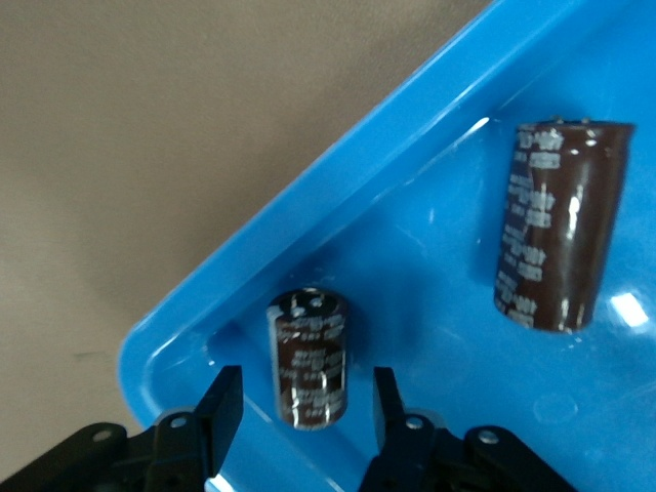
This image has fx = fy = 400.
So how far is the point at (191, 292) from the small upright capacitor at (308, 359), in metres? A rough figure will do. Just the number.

0.05

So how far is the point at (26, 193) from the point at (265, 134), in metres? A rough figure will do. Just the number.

0.11

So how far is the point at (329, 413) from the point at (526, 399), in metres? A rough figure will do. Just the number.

0.08

